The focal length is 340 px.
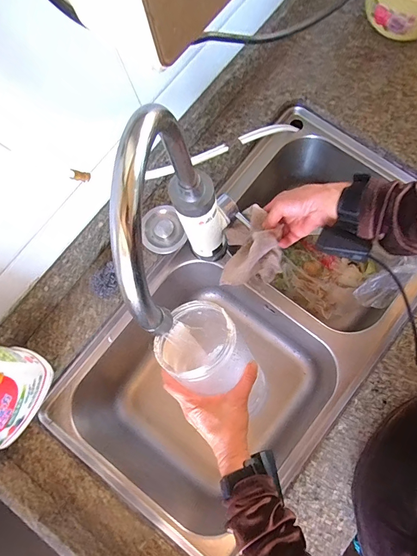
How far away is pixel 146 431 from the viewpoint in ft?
2.284

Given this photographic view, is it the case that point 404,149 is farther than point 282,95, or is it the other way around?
point 282,95

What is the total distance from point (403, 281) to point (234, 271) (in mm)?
313

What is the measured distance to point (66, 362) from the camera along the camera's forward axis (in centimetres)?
57.2

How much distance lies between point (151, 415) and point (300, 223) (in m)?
0.512

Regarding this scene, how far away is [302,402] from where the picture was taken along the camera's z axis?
2.109ft

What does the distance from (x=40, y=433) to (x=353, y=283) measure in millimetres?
629

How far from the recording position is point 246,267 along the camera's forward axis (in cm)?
47.5

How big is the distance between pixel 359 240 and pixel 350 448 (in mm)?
309

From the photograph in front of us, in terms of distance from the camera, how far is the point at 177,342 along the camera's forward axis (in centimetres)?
45.9

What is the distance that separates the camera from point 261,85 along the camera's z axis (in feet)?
2.281

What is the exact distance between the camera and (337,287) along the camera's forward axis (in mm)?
680

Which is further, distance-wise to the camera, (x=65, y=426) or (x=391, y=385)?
(x=65, y=426)

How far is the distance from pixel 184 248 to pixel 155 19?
0.429 m

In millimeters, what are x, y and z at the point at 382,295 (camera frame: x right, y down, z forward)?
(309, 35, 568)

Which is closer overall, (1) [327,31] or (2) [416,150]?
(2) [416,150]

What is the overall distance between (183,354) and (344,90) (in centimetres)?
58.0

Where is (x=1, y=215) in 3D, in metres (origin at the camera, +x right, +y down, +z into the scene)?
(-0.249, -0.069, 0.463)

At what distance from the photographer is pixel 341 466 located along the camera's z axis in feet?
1.504

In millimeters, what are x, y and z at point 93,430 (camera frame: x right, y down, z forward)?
(-200, 273, 594)

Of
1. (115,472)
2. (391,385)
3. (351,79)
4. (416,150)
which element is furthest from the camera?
(351,79)

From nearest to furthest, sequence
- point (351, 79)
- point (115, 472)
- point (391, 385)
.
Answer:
point (391, 385)
point (115, 472)
point (351, 79)

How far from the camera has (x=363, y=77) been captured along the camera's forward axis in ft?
2.207
